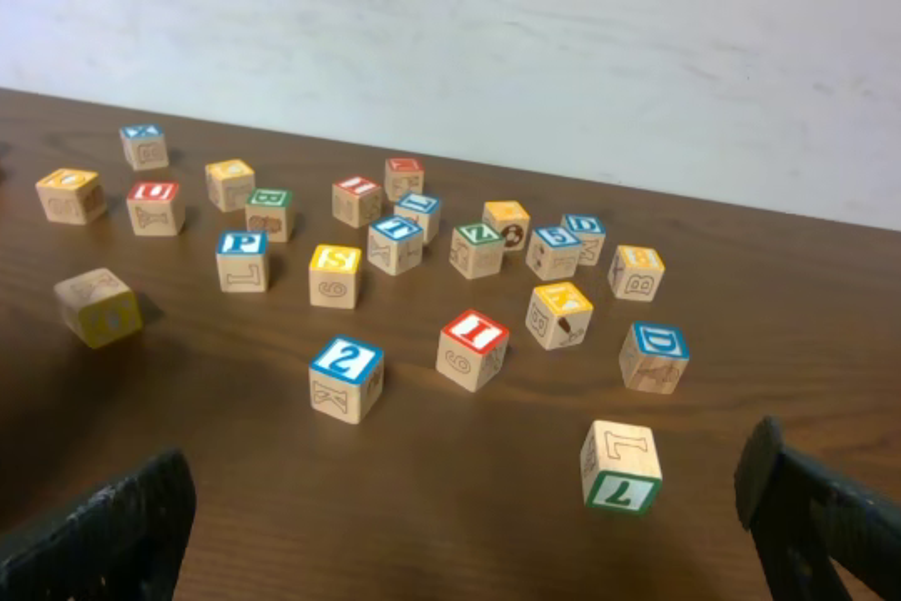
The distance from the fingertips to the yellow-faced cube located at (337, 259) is 278 millimeters.
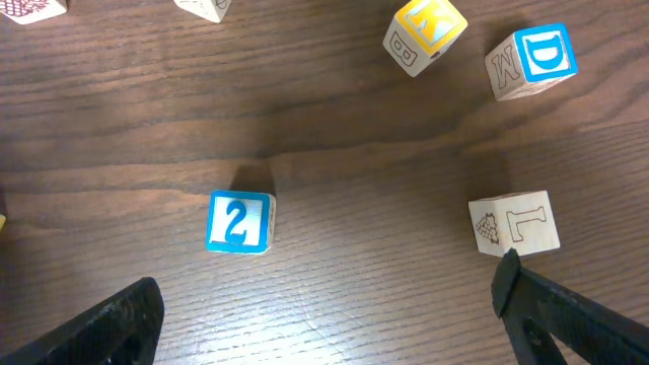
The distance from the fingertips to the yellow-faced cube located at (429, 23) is 158 millimeters.
